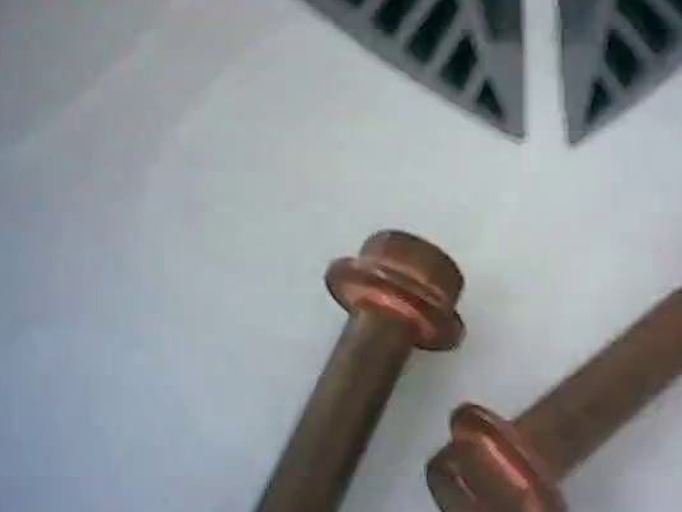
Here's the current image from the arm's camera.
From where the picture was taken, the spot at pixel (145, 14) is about 7.1 inches away.
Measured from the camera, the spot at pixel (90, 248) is 8.3 inches away.
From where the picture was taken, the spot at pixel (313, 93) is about 7.3 inches away.
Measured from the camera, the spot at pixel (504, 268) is 7.9 inches away.
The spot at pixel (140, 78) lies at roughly 7.4 inches from the camera.
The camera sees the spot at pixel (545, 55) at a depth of 6.8 inches.
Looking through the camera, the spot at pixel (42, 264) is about 8.5 inches away.
